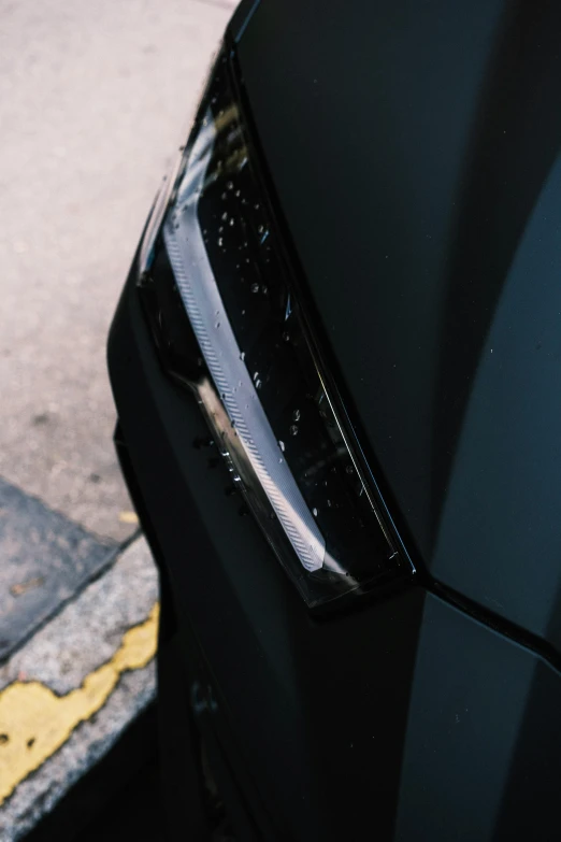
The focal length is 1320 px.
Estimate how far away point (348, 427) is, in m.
1.187
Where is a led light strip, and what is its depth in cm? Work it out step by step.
Location: (231, 356)
Endpoints: (202, 120), (308, 569)
Size in pixels = sqrt((308 - 202)^2 + (569 - 120)^2) = 461 px
True size: about 45.0 cm
Distance = focal length * true size / size in pixels = 1320 * 45.0 / 461 = 128.9 cm
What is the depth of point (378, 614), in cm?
115.9
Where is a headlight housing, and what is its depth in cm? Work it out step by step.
Location: (259, 360)
Endpoints: (216, 63), (341, 593)
Size in pixels = sqrt((341 - 216)^2 + (593 - 63)^2) = 545 px
True size: about 52.4 cm
Distance = focal length * true size / size in pixels = 1320 * 52.4 / 545 = 126.9 cm
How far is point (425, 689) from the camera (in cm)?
111.6
